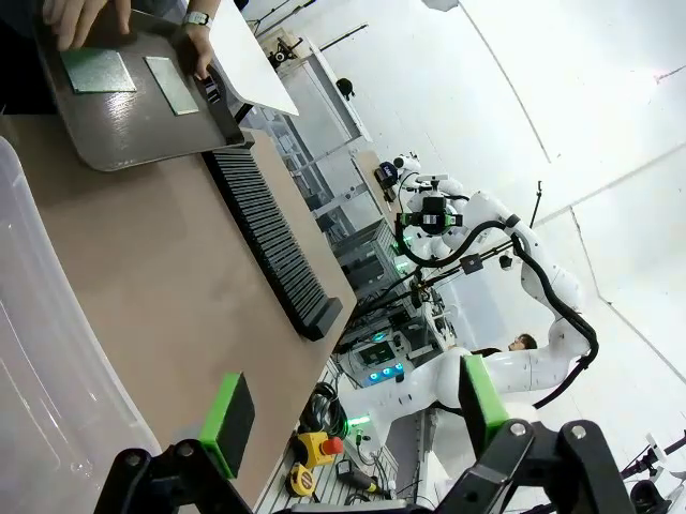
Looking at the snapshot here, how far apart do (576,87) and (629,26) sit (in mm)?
1127

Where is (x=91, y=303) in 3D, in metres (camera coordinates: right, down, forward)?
(-0.282, 0.046, 0.371)

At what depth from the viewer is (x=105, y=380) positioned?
0.854 ft

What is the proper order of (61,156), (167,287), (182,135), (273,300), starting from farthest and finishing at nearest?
(273,300) → (182,135) → (167,287) → (61,156)

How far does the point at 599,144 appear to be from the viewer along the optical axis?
11.691 ft

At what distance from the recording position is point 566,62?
3335mm

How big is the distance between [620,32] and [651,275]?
9.450 feet

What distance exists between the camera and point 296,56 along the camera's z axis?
318.4 centimetres

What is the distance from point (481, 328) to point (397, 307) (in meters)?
0.676

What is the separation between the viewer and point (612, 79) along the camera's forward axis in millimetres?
3225

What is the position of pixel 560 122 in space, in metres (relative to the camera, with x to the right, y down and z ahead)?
(2.388, -1.545, 3.631)

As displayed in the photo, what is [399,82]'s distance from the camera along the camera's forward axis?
12.936ft

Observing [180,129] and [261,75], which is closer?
[180,129]

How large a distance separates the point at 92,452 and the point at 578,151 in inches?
184.04

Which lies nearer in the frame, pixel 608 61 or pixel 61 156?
pixel 61 156

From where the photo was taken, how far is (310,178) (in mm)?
4222

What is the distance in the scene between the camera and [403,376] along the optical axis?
1006mm

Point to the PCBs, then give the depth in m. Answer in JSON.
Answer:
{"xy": [98, 72], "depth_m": 0.443}
